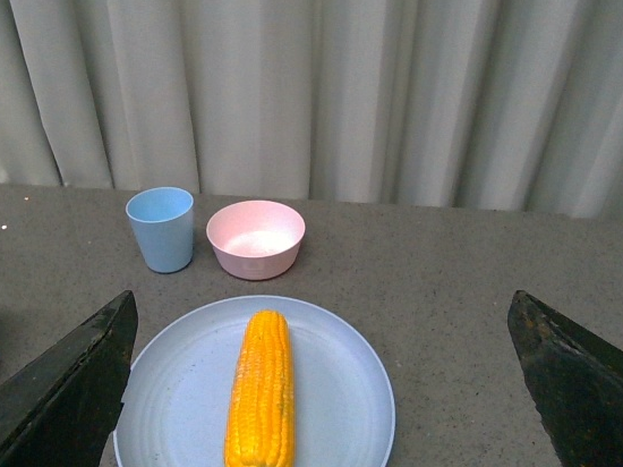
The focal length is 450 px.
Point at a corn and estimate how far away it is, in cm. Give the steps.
Position in the image: (262, 388)
Endpoints: (232, 388), (293, 388)
Span in the image = 293 - 232 = 61 px
Real span: about 4.8 cm
Distance = focal length * real span / span in the image = 450 * 4.8 / 61 = 35.4 cm
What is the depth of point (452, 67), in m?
0.588
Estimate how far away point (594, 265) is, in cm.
55.8
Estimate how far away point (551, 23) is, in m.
0.541
